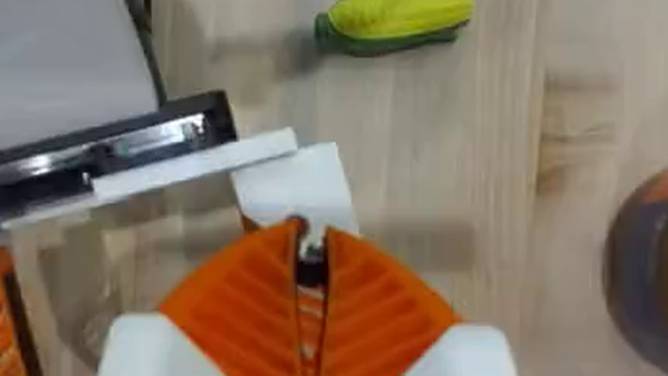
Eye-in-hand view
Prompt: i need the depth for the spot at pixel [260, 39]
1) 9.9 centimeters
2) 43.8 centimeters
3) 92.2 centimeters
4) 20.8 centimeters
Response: 2

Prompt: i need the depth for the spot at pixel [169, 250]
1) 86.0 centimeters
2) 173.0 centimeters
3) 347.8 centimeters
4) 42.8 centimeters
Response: 4

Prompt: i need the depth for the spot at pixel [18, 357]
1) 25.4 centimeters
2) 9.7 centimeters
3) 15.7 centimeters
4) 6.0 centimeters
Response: 1

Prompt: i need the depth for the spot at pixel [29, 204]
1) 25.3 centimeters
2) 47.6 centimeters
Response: 1

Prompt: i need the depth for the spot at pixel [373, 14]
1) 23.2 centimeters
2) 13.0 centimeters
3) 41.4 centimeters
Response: 3

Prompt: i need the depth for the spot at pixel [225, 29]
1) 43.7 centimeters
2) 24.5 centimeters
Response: 1

